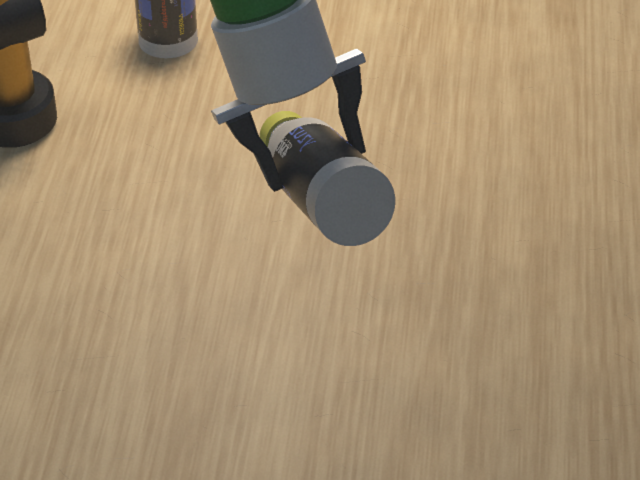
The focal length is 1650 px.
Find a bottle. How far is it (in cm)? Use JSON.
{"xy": [329, 179], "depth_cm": 85.4}
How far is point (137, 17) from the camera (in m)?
1.48
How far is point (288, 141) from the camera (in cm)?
91.4
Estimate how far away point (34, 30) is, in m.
1.34
